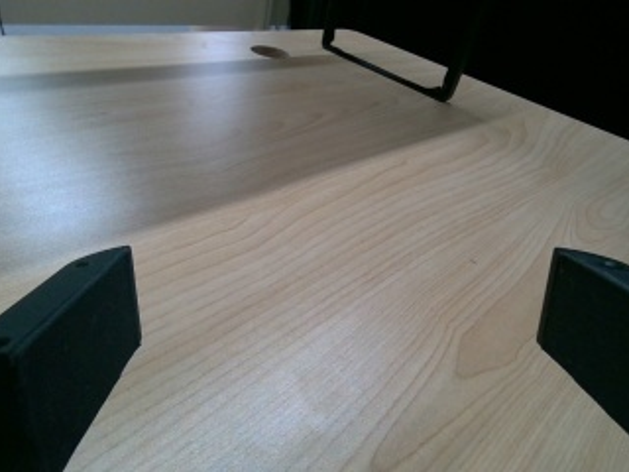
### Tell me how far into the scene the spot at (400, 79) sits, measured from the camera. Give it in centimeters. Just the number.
55

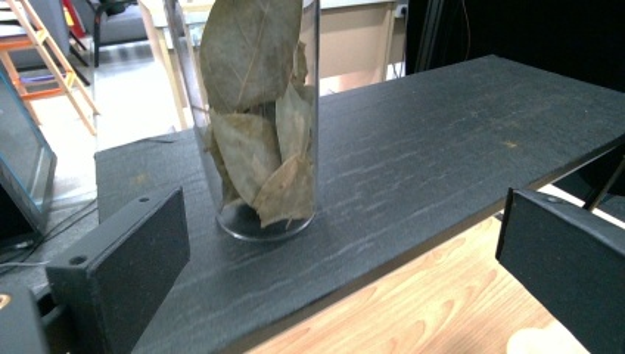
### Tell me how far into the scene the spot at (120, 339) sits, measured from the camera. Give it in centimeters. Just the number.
6

